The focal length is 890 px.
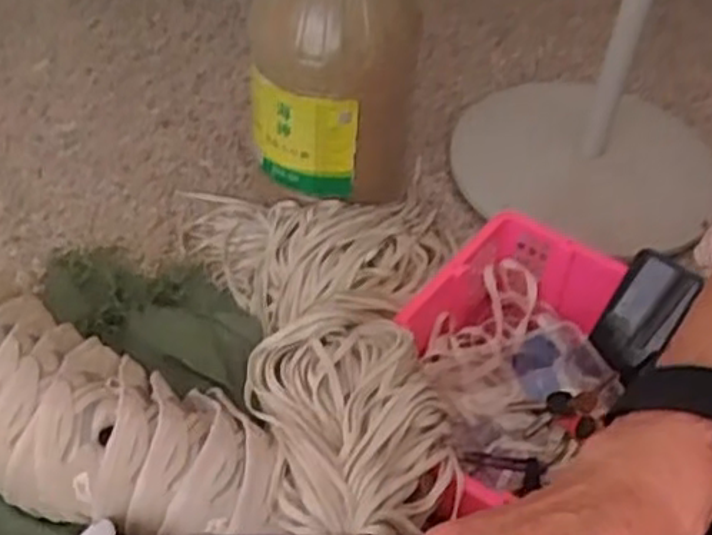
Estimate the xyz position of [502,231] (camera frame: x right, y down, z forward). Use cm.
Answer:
(18.7, -4.4, 114.8)

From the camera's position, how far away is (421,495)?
2.640 ft

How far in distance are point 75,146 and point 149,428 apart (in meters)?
0.58

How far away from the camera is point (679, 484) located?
334 millimetres

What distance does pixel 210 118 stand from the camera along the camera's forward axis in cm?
139.2

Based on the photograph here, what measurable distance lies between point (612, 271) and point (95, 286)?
0.63 meters

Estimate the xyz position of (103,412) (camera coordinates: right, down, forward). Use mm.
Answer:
(-231, 133, 794)

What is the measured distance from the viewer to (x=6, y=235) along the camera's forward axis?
3.732 feet

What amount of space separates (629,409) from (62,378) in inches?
23.68

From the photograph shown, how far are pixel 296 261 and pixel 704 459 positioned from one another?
0.80 metres

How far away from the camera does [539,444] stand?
3.225 ft

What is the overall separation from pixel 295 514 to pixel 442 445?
0.542ft

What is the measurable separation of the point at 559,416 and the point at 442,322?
6.89 inches

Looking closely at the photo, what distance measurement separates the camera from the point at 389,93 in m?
1.17

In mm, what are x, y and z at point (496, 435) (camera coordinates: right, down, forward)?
(158, 190, 991)

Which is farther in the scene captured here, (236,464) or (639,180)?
(639,180)

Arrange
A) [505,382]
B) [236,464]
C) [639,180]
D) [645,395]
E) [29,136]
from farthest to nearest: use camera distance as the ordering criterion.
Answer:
[639,180] > [29,136] > [505,382] > [236,464] > [645,395]

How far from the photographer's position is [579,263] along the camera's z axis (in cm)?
110.6

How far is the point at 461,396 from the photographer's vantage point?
1.02 meters

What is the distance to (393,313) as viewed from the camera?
1.00 m

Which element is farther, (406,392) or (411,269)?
(411,269)

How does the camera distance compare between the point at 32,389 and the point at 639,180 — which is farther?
the point at 639,180

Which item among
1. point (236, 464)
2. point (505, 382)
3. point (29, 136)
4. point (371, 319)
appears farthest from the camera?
point (29, 136)
